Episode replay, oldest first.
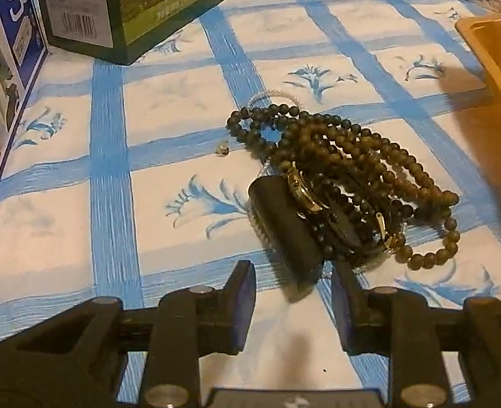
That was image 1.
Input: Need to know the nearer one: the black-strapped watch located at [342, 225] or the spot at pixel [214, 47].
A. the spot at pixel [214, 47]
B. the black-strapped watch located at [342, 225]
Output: B. the black-strapped watch located at [342, 225]
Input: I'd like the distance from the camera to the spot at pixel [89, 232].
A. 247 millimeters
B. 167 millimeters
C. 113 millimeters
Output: A. 247 millimeters
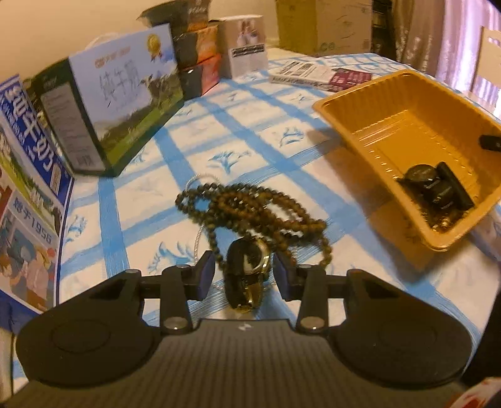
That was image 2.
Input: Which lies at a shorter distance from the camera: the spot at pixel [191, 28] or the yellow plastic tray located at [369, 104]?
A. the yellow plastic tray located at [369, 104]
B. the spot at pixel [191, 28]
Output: A. the yellow plastic tray located at [369, 104]
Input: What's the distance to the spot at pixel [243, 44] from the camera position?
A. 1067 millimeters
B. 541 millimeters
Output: B. 541 millimeters
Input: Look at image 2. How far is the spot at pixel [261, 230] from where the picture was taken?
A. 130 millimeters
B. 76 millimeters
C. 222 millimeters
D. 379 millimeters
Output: C. 222 millimeters
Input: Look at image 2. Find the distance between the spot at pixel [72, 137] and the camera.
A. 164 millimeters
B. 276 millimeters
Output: B. 276 millimeters
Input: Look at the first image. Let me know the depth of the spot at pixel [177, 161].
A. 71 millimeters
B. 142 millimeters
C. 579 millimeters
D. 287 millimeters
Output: D. 287 millimeters
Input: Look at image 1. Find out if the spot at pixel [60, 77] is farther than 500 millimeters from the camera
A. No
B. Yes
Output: A. No
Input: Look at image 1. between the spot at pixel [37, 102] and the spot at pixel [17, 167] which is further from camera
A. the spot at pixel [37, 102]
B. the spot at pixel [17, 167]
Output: A. the spot at pixel [37, 102]
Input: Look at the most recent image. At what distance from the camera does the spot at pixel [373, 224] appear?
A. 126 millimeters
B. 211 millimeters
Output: B. 211 millimeters
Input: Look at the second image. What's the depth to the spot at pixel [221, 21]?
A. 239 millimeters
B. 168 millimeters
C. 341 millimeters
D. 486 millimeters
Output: D. 486 millimeters
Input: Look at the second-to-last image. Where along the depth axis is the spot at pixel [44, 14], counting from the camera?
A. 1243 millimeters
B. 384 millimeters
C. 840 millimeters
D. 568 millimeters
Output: B. 384 millimeters
